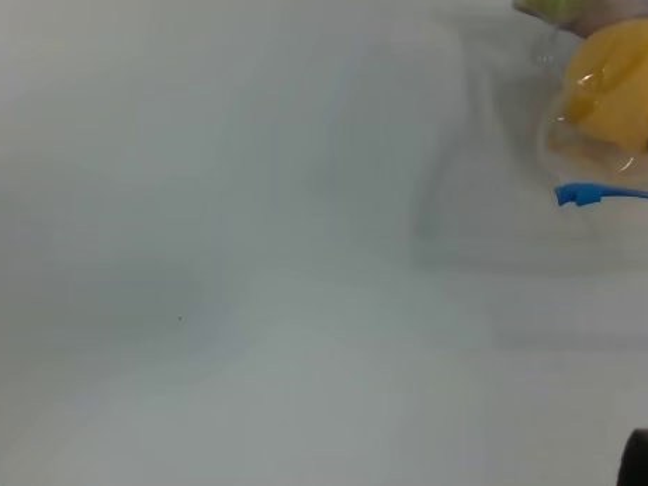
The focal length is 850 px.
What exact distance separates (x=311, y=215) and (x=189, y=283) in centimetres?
8.0

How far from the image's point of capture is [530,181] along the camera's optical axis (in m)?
0.509

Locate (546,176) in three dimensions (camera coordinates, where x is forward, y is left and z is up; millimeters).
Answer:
(511, -129, 39)

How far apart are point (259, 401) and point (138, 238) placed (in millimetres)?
121

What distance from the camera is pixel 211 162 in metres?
0.503

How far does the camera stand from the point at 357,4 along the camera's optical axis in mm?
585

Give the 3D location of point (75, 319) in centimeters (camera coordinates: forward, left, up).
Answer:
(44.7, 13.2, -4.1)

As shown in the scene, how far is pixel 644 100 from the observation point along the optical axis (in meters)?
0.484

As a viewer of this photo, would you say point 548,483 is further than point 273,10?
No

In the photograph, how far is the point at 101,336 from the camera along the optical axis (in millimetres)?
442

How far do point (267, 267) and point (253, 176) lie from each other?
6.2 cm

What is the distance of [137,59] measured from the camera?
547 mm

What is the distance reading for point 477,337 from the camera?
44.7cm

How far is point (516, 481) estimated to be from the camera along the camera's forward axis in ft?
1.313

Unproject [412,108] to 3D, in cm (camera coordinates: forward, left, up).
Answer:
(53.4, -5.4, 8.2)

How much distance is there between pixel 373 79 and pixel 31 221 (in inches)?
8.91

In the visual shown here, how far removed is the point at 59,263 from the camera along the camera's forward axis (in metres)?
0.465

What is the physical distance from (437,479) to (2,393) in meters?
0.217

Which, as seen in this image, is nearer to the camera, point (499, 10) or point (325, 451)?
point (325, 451)

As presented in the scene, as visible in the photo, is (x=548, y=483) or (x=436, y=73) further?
(x=436, y=73)

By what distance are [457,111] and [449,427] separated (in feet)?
0.687
